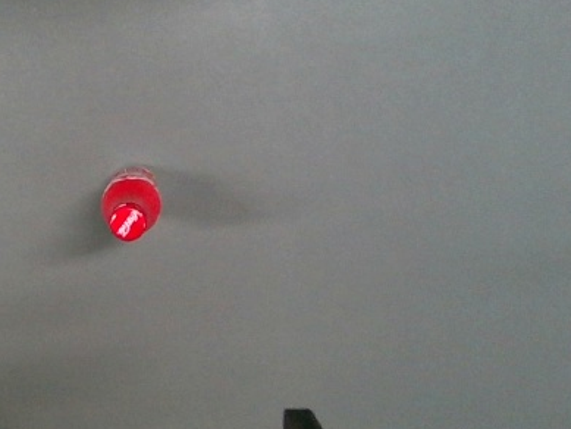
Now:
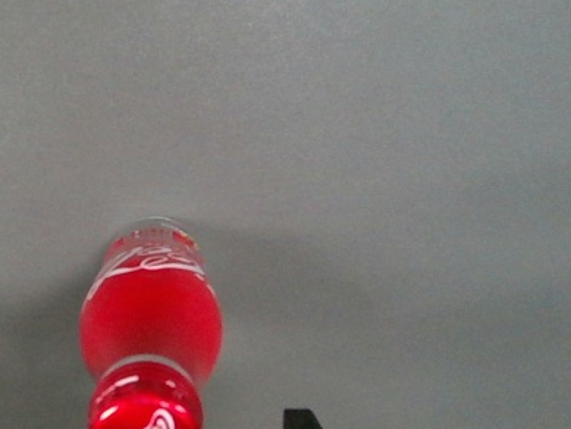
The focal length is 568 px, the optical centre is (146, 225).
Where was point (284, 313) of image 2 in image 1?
[199, 215]
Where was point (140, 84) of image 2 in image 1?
[126, 95]
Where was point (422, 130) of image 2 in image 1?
[270, 121]
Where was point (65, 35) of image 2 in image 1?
[88, 70]
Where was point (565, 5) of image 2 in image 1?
[341, 60]
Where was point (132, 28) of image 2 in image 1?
[123, 67]
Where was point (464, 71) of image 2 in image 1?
[291, 92]
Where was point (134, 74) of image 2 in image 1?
[123, 90]
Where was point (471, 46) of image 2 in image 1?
[295, 79]
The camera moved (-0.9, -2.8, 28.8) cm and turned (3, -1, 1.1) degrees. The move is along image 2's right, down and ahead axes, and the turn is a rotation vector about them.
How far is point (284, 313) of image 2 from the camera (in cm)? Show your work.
In image 1: (199, 215)
Lens distortion: small
With the camera's turn undone = (199, 215) rotated by (-3, 1, -1.1) degrees = (209, 244)
Parallax in x = 209 − 284 = -75 px
Pixels from centre = 209 − 146 = 63 px
Depth = (focal length × move right − pixels from centre × move ahead) ÷ parallax = (568 × (-0.9) − 63 × 28.8) ÷ (-75) = (-511.2 − 1814.4) ÷ (-75) = -2325.6 ÷ (-75) = 31.0 cm
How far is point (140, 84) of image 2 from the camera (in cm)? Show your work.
In image 1: (126, 95)
Lens distortion: small
With the camera's turn undone = (126, 95) rotated by (-3, 1, -1.1) degrees = (134, 126)
Parallax in y = 126 − 84 = 42 px
Pixels from centre = 126 − 225 = -99 px
Depth = (focal length × move down − pixels from centre × move ahead) ÷ parallax = (568 × (-2.8) − (-99) × 28.8) ÷ 42 = (-1590.4 − (-2851.2)) ÷ 42 = 1260.8 ÷ 42 = 30.0 cm
